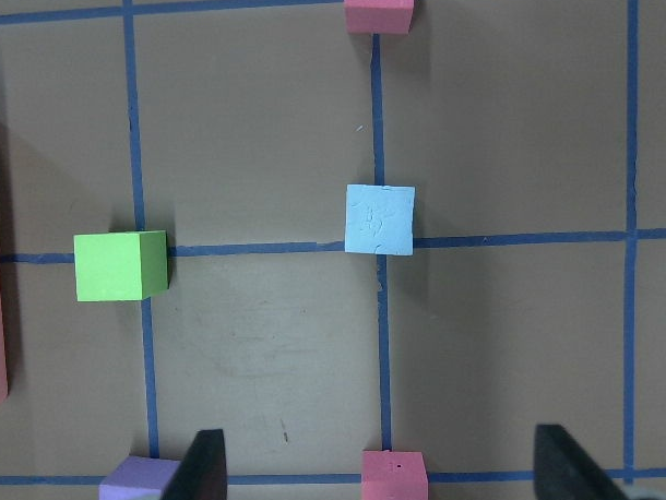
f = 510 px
- From the camera, how far is the point at column 432, row 166? Tell me briefly.
- Estimated at 48.9 cm.
- How far does the point at column 13, row 421 sit from the point at column 486, row 162? Tell me briefly.
- The distance is about 55.3 cm.
- How far from the camera would you say the point at column 451, row 349 is? Tell me briefly.
- The camera is 49.8 cm from the point at column 451, row 349.
